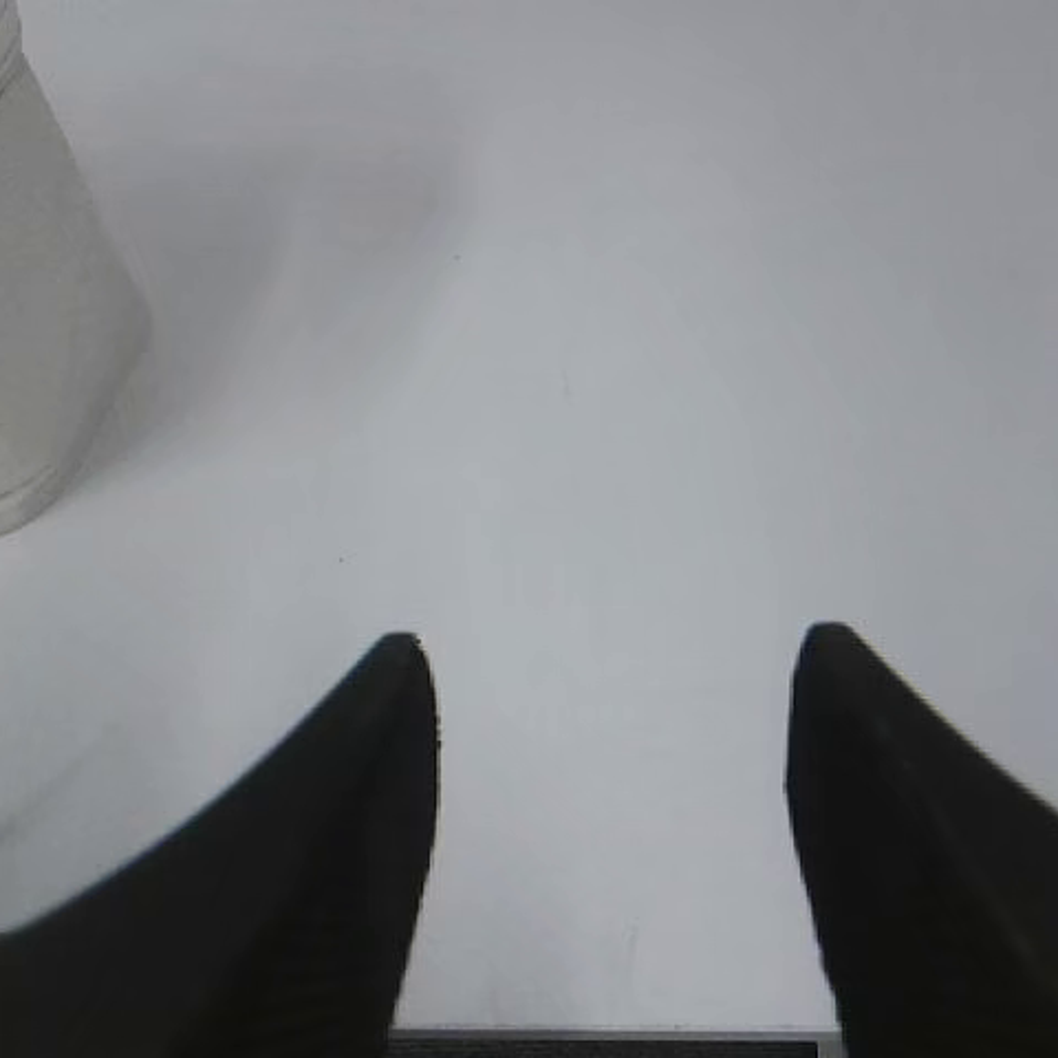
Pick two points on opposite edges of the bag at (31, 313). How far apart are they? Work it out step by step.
Physical size: about 14.9 cm
Edges: (31, 71), (31, 519)
Size in pixels = 519 - 71 = 448 px
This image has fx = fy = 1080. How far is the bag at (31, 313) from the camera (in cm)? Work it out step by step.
Distance from the camera = focal length * physical size / size in pixels = 1080 * 14.9 / 448 = 35.9 cm
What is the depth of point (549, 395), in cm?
41.2
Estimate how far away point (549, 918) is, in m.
0.298
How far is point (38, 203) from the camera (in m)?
0.351
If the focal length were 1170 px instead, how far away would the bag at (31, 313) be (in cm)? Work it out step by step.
Distance from the camera = focal length * physical size / size in pixels = 1170 * 14.9 / 448 = 38.9 cm
